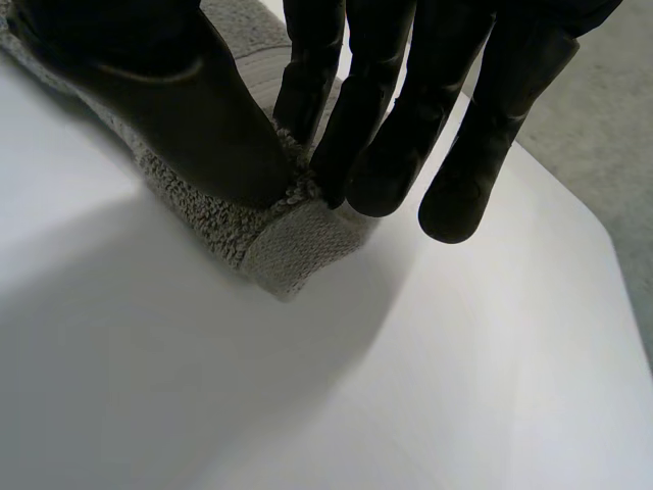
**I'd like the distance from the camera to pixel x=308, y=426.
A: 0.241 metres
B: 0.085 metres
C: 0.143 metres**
C: 0.143 metres

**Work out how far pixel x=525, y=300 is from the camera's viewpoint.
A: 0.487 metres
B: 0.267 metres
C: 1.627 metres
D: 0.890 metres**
B: 0.267 metres

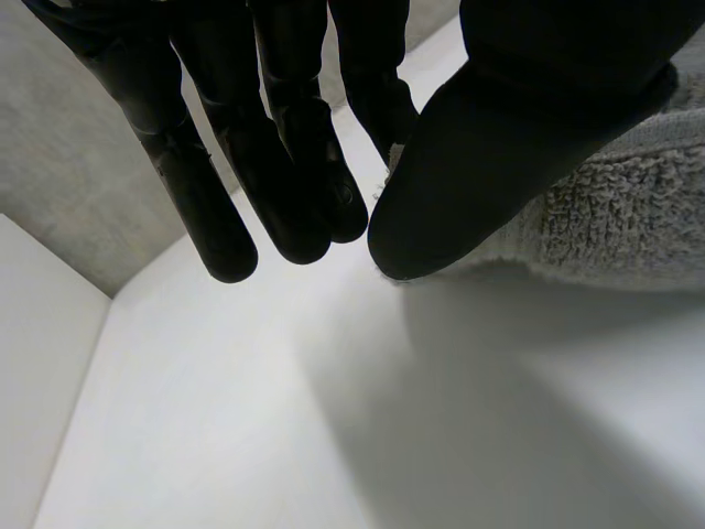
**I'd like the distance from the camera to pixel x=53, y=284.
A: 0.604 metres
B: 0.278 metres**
A: 0.604 metres

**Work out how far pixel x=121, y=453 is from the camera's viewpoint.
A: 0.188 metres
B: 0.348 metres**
B: 0.348 metres

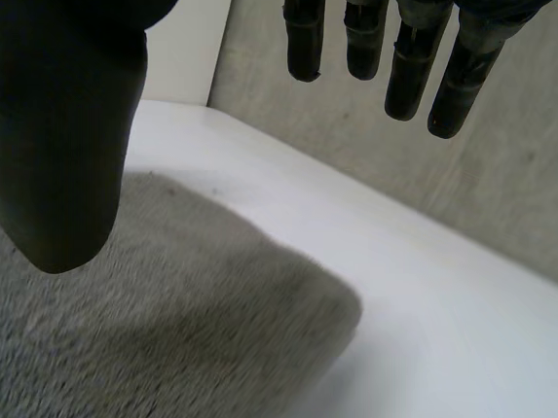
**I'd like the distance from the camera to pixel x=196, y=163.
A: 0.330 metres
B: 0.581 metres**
B: 0.581 metres

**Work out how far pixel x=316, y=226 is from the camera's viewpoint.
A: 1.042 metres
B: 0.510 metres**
B: 0.510 metres

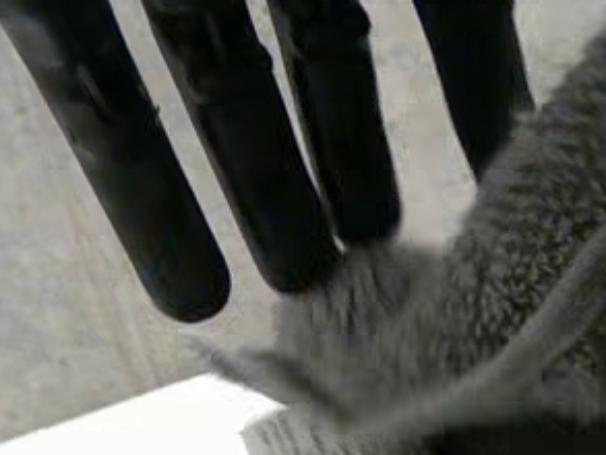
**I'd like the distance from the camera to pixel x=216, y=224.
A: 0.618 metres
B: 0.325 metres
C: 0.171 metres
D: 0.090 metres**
A: 0.618 metres

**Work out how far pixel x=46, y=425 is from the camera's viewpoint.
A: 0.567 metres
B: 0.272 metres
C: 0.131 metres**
A: 0.567 metres

